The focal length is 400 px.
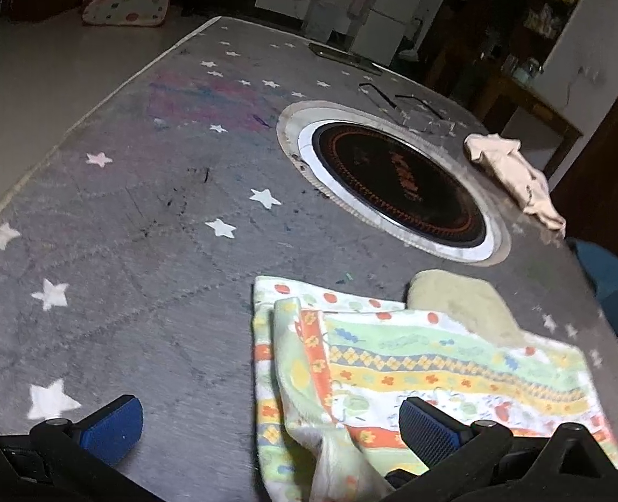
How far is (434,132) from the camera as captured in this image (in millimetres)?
661

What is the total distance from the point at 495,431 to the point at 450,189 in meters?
0.46

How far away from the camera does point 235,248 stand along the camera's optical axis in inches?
10.52

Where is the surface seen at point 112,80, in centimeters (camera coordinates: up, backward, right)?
(97.1, -185.8, -103.6)

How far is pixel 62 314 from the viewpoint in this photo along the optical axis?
0.597 feet

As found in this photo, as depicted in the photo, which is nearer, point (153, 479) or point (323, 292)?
point (153, 479)

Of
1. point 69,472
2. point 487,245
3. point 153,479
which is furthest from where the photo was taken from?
point 487,245

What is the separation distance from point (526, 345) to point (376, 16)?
14.683ft

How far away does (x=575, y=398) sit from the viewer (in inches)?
10.62

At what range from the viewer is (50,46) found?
205.5 centimetres

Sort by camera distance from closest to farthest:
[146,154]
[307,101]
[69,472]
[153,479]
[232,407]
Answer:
[69,472]
[153,479]
[232,407]
[146,154]
[307,101]

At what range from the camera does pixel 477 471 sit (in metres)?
0.07

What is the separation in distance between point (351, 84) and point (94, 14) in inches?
114.14

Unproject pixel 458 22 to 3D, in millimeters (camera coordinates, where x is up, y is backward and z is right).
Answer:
(2603, -3740, 1714)

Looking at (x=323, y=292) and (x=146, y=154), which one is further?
(x=146, y=154)

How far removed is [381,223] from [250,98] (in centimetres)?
23.9

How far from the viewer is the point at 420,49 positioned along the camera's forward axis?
13.565 ft

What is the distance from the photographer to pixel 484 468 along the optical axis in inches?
2.72

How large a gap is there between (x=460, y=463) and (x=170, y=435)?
13.8cm

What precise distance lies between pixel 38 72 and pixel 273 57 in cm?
193.6

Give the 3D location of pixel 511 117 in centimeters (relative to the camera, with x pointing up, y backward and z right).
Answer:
(108.3, -273.5, 159.4)

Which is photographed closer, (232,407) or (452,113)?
(232,407)

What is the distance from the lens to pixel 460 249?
40.1cm
